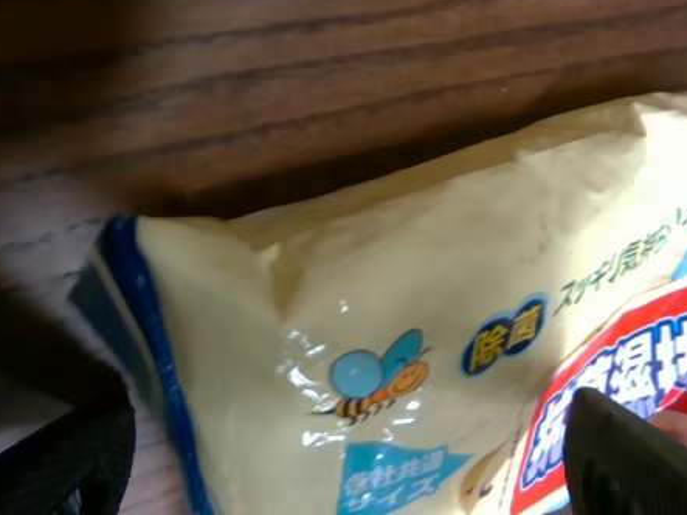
- how much to nudge the hand left or right for the packet
- right by 0.5 cm
